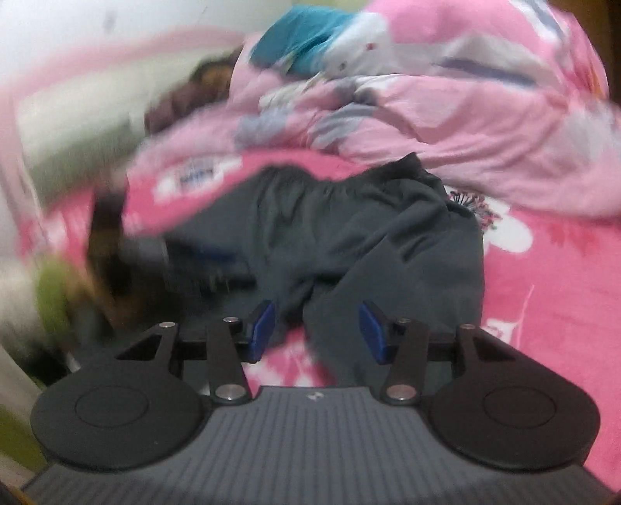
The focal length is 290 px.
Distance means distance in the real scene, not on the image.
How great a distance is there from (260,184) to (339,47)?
0.45 m

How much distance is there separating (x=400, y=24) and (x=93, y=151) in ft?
3.07

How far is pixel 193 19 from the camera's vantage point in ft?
3.59

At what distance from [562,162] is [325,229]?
0.42 meters

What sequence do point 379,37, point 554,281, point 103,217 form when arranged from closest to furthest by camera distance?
point 103,217, point 554,281, point 379,37

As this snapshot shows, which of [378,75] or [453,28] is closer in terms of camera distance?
[453,28]

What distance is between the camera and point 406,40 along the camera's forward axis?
1.767ft

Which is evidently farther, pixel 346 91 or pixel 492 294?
pixel 346 91

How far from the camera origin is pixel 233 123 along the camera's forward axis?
73.7cm

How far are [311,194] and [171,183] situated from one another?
423mm

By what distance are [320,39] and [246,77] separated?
32.0cm

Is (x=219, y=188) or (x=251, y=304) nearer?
(x=251, y=304)

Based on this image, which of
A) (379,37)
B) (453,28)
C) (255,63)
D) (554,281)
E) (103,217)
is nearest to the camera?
(103,217)

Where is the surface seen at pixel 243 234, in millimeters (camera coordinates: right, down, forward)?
(-95, -12, 374)

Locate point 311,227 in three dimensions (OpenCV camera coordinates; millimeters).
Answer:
(-6, -19, 339)

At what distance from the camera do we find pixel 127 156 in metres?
0.78

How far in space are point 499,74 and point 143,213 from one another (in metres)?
0.79

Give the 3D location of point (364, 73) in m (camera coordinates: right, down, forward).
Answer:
(0.118, -0.420, 0.629)

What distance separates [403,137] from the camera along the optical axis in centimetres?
54.0

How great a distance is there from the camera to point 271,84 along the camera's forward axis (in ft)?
2.70

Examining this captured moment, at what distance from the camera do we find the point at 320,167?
1.916ft

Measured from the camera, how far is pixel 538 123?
0.37m

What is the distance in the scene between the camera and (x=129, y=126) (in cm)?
81.7
